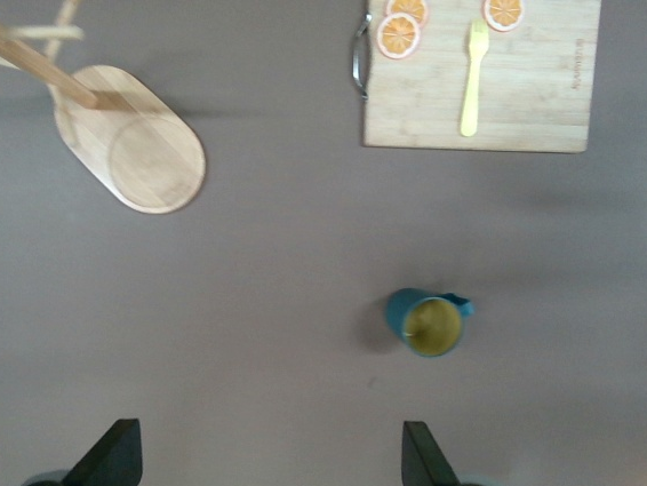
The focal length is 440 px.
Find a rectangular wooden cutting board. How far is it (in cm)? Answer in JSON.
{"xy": [537, 114], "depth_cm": 63.4}
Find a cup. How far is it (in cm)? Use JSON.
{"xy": [430, 324], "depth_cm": 63.7}
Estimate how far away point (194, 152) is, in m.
0.606
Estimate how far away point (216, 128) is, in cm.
61.4
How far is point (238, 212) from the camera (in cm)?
63.2
